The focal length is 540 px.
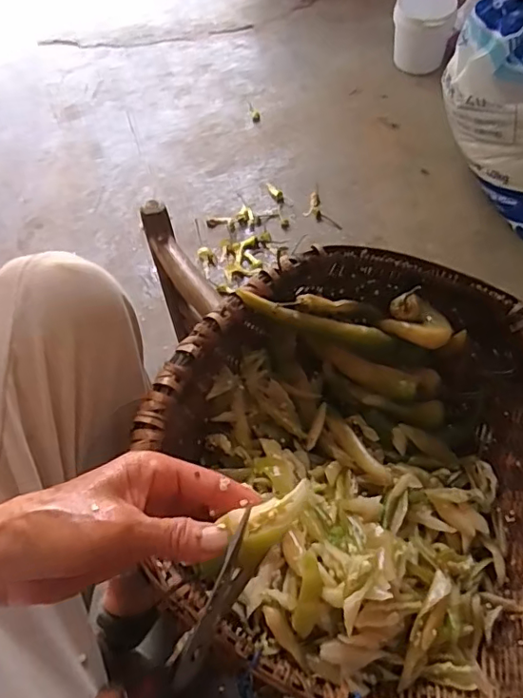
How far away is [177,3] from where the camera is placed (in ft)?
4.659

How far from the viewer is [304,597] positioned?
0.363m

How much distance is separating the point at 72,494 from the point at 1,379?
0.448 feet

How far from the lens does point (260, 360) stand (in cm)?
50.5

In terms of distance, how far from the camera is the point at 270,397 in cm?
50.8

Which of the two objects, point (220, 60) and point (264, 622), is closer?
point (264, 622)

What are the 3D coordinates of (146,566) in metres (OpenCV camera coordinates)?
(-0.074, 0.143, 0.361)

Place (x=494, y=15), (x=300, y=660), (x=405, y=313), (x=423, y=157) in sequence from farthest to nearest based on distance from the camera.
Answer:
(x=423, y=157)
(x=494, y=15)
(x=405, y=313)
(x=300, y=660)

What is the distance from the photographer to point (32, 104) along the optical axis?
1.295 meters

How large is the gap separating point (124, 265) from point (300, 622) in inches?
33.62

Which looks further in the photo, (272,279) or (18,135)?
(18,135)

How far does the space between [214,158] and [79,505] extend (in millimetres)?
1074

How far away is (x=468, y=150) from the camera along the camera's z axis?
1.036 metres

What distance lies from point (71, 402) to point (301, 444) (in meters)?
0.201

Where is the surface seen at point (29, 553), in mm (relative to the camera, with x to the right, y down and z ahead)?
(-109, 97, 264)

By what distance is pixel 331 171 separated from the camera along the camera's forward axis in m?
1.189

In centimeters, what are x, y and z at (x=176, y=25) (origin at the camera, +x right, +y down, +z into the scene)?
(-21.3, -82.9, 142.3)

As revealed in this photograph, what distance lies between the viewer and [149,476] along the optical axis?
0.305 m

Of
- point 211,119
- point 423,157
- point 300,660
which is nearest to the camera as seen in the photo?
point 300,660

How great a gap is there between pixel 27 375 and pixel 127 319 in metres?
0.085

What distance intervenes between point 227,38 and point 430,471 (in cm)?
130.7

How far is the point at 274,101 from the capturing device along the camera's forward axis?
130.3cm

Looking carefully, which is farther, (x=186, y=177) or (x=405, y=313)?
(x=186, y=177)
